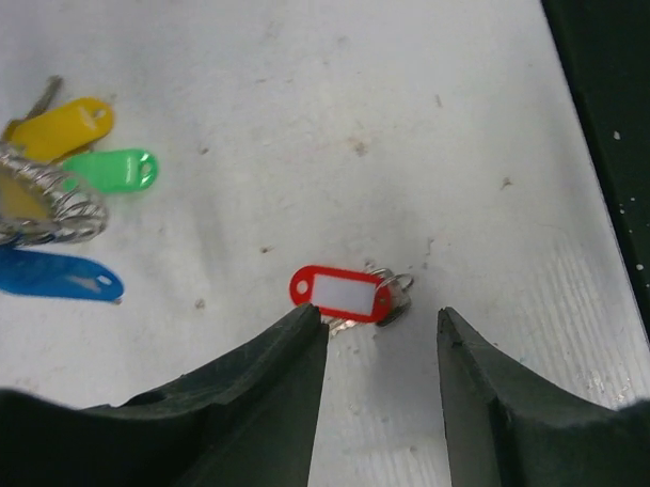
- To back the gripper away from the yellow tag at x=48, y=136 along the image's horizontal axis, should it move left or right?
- Right
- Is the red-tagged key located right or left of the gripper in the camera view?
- Left
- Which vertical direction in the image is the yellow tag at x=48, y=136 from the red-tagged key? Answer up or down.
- Up
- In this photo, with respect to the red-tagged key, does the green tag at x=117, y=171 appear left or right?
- Left
